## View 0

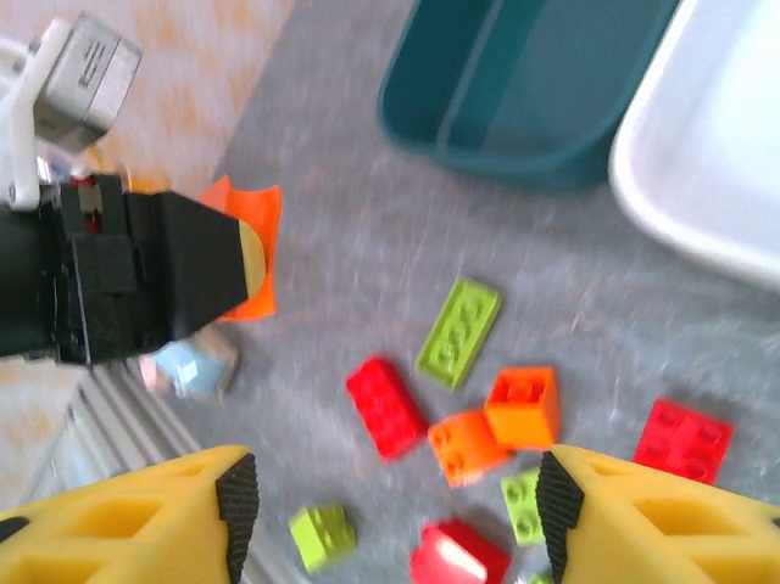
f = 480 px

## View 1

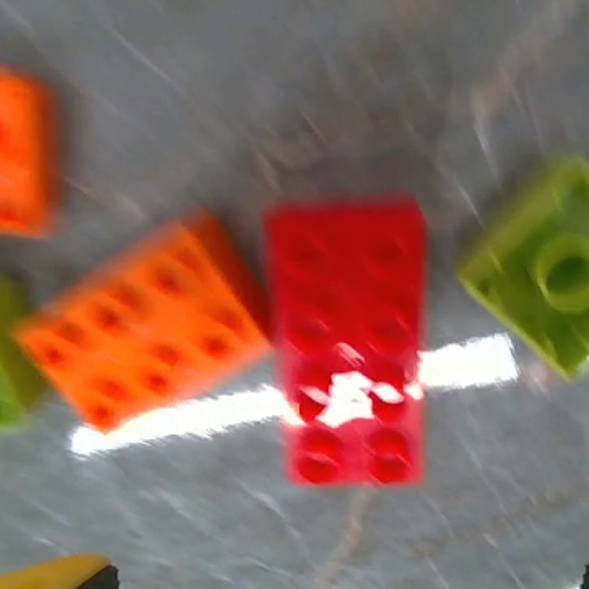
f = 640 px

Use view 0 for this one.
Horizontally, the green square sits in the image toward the right.
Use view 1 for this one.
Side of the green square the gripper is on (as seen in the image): left
